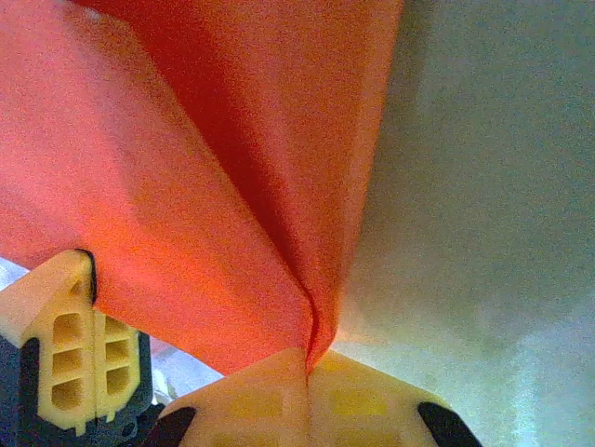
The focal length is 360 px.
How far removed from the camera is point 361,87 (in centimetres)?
5.0

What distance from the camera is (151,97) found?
73 mm

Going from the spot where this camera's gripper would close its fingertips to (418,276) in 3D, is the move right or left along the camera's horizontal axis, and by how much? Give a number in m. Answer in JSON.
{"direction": "right", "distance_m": 0.020}

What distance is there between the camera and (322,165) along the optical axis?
0.061 metres

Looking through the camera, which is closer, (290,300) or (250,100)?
(250,100)

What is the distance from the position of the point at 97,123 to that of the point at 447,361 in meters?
0.096

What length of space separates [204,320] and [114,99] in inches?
2.86

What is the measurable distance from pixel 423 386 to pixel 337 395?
0.093ft

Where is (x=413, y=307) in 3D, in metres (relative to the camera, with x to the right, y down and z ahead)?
(0.022, 0.016, 0.071)

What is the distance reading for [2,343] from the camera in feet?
0.387

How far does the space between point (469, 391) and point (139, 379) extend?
0.132 meters

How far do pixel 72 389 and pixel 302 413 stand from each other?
11.2 cm

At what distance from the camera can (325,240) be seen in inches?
2.78

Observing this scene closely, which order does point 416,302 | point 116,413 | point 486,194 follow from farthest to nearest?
point 116,413
point 416,302
point 486,194

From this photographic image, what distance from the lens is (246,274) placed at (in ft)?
0.299

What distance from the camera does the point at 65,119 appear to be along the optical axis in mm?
93

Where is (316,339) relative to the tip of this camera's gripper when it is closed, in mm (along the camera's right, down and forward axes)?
(2, -8, -5)

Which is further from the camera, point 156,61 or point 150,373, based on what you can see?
point 150,373

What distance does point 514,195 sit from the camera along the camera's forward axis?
46mm

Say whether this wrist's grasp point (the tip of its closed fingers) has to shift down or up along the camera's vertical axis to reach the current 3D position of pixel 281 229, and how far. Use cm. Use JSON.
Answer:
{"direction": "up", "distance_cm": 3.5}

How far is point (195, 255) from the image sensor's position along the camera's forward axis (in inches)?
3.88

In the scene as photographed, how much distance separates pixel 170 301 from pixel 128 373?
49mm

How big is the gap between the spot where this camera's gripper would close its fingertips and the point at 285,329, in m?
0.011

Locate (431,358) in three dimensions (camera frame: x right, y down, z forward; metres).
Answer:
(0.028, 0.029, 0.077)

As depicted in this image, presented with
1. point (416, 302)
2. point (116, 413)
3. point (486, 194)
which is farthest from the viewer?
point (116, 413)

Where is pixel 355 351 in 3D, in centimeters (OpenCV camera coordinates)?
(1.4, 3.3, 9.4)

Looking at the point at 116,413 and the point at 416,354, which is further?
the point at 116,413
